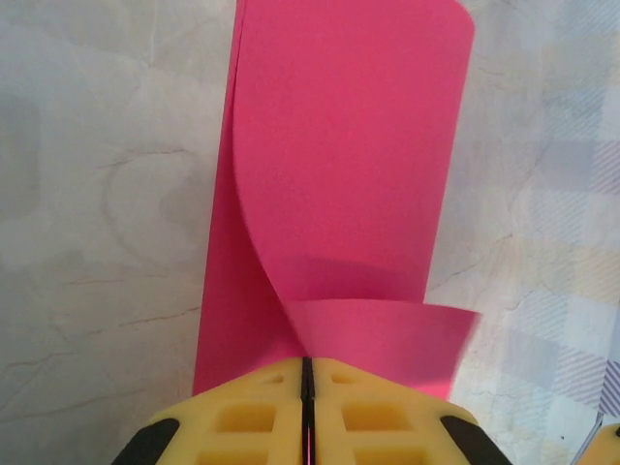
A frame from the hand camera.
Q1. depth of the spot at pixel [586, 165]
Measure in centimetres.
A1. 30.6

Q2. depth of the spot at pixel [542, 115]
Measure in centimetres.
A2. 22.0

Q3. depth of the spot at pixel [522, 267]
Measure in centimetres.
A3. 23.5

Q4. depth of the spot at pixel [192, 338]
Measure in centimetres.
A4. 8.6

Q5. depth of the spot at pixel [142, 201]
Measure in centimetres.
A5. 7.4

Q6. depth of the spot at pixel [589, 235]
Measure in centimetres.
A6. 35.4

